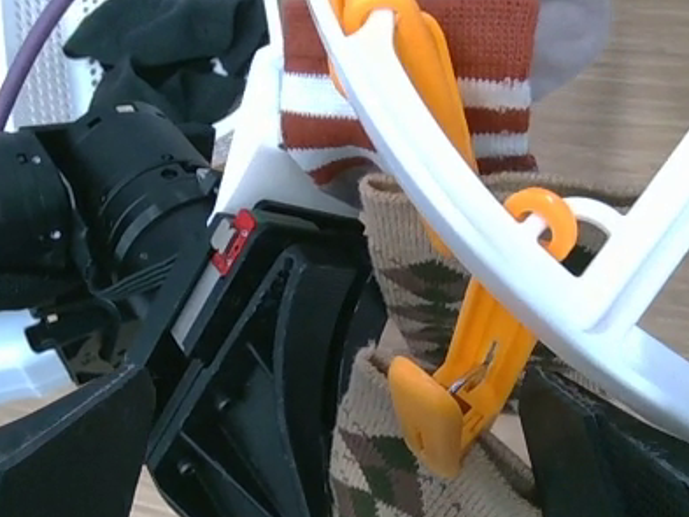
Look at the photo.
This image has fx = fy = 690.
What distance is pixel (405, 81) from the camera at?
Roughly 10.9 cm.
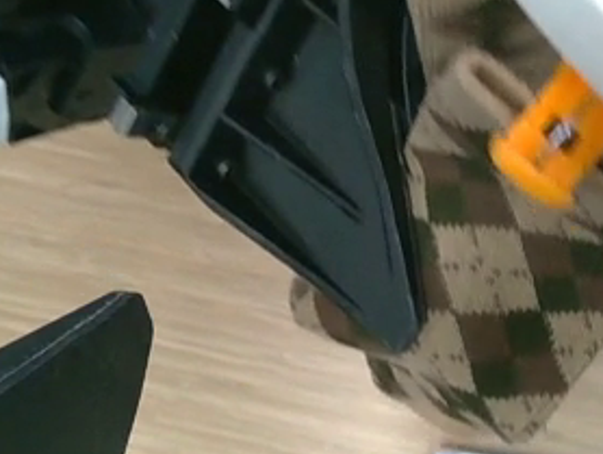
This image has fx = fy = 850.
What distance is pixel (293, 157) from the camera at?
Roughly 23.4 cm.
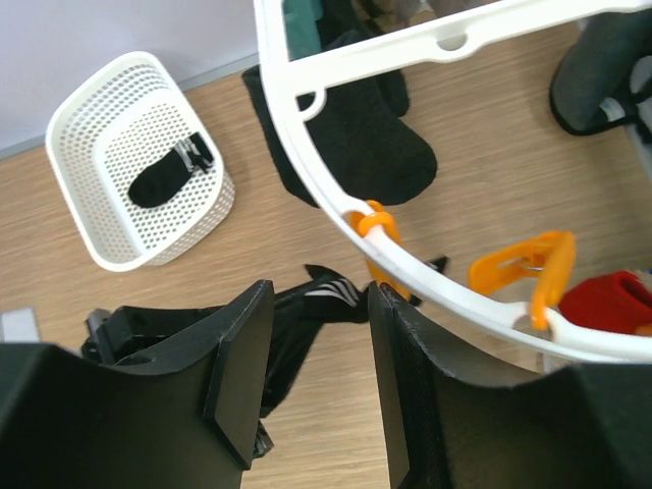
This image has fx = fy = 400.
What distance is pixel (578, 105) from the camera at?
Roughly 46.1 cm.
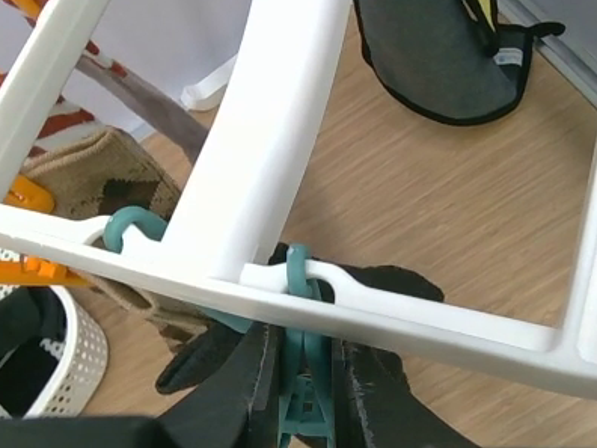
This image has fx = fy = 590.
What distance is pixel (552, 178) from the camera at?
Roughly 53.6 cm.
